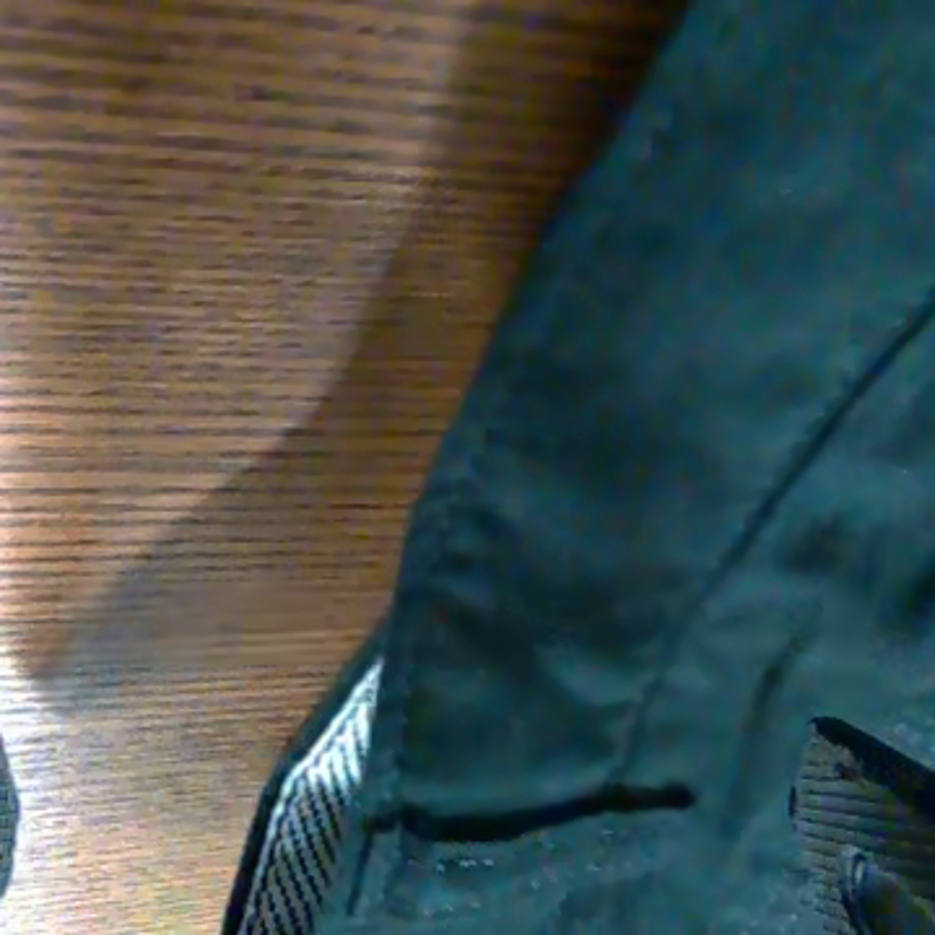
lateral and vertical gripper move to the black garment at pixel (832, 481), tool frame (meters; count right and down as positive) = [0.055, -0.023]
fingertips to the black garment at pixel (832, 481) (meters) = 0.066
